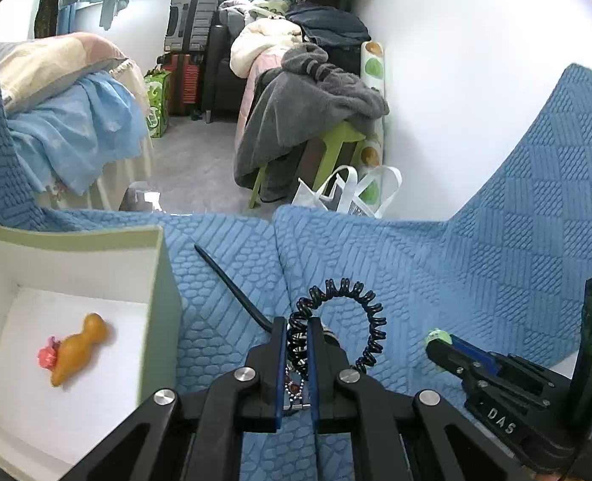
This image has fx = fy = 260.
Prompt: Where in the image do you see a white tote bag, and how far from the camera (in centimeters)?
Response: <349, 190>, 51.2 cm

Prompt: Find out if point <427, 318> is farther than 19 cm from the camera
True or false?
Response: true

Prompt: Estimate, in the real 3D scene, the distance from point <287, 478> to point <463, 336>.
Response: roughly 30.6 cm

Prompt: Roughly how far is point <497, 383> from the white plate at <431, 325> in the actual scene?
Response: I don't see any white plate in this image.

